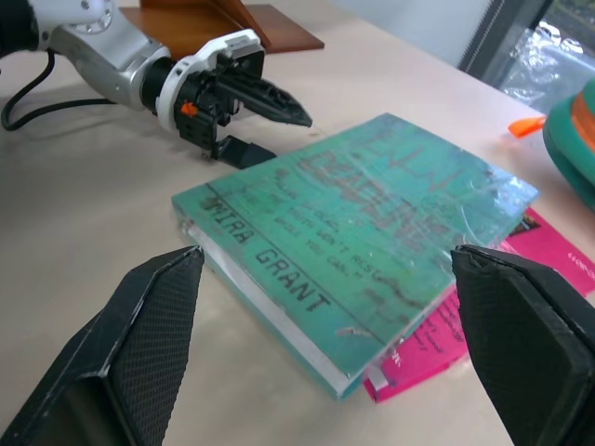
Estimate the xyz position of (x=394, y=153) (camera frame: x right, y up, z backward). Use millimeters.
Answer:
(92, 62, -328)

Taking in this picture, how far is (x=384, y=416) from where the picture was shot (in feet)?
0.688

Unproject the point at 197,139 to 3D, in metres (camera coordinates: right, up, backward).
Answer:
(-0.079, 0.069, -0.305)

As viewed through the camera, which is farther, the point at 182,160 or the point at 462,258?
the point at 182,160

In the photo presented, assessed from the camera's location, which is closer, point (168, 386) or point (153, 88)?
point (168, 386)

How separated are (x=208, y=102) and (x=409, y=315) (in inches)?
8.38

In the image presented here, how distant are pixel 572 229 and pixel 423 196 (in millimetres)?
199

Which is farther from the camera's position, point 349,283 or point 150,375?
point 349,283

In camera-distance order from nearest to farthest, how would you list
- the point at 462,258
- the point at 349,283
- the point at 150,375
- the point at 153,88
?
the point at 150,375 → the point at 462,258 → the point at 349,283 → the point at 153,88

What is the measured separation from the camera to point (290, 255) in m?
0.222

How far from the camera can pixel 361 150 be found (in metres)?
0.327

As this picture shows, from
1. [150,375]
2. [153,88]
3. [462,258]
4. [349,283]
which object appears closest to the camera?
[150,375]

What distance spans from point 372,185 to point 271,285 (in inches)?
5.04

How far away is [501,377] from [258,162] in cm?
27.4

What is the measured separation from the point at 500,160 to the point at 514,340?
428 millimetres

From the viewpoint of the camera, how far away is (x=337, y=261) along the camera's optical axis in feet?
0.733

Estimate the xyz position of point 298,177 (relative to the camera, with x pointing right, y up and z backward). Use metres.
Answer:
(0.005, 0.035, -0.284)

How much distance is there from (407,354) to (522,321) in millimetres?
158

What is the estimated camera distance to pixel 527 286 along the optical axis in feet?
0.231

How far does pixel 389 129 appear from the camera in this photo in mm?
360

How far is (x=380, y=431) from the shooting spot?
20.4cm

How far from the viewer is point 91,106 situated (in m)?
0.355

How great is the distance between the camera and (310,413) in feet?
0.670
